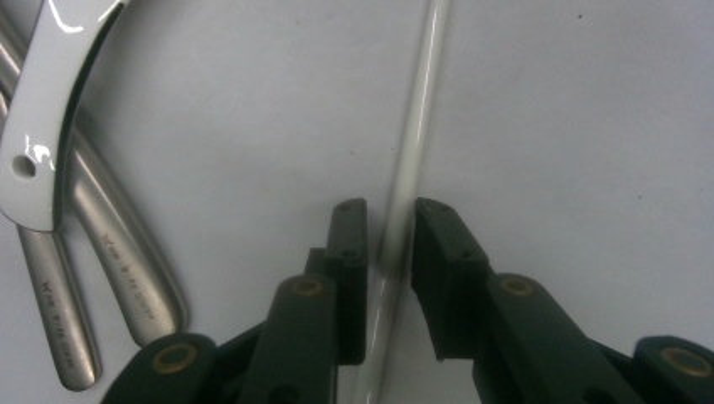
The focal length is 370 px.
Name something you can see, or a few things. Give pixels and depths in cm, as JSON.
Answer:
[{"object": "white chopstick", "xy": [416, 142], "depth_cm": 10.9}]

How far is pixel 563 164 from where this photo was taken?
110 millimetres

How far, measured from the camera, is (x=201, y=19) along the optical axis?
0.10 meters

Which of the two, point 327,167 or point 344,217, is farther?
point 327,167

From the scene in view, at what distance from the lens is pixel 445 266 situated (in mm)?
70

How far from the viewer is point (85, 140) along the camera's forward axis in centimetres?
10.4

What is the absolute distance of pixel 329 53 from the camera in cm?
10.6

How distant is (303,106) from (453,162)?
0.156 ft

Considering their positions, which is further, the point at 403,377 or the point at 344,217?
the point at 403,377

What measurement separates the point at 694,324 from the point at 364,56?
0.13m

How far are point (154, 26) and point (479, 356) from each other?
0.12m

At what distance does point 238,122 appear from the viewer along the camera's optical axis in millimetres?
109

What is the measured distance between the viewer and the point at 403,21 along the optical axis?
104 millimetres

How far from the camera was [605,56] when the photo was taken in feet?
0.34

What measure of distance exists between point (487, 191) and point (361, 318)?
6.1cm

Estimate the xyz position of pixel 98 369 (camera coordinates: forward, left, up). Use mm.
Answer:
(120, 86, -56)

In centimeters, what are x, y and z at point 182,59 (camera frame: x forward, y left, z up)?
(10.7, 5.1, 4.2)
